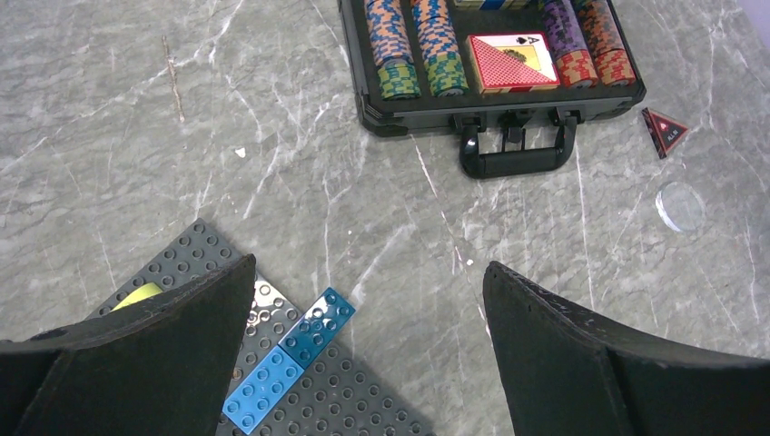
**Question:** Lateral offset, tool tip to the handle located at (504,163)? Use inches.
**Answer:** Right by 5.3 inches

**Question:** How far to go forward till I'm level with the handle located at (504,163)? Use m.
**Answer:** About 0.234 metres

